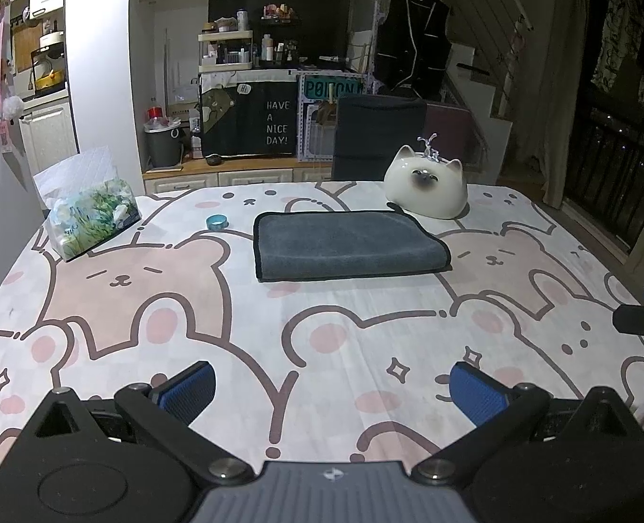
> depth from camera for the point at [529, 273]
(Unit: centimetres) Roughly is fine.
56 centimetres
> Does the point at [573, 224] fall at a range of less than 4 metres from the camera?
yes
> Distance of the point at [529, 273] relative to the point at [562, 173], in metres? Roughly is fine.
2.78 metres
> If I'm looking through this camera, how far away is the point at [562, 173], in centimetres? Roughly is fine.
256 centimetres
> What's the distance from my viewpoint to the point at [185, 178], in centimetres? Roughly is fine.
215 centimetres
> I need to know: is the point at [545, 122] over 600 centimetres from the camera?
no
